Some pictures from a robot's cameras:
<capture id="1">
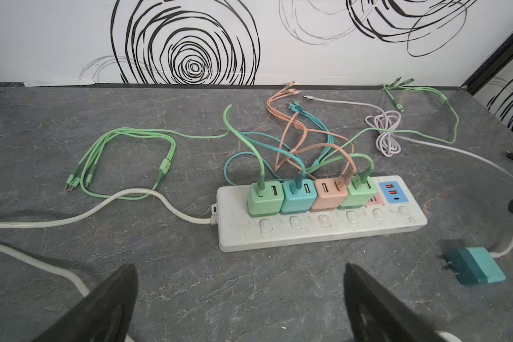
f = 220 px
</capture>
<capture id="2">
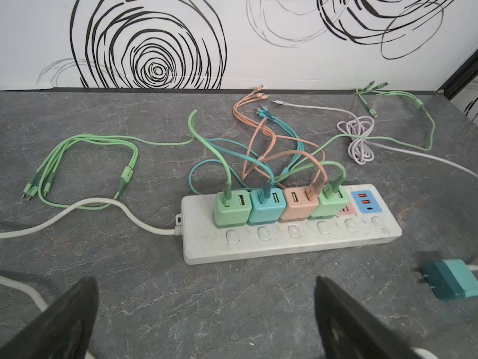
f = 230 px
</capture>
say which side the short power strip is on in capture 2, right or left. right
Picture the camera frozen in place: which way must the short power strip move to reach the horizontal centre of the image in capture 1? left
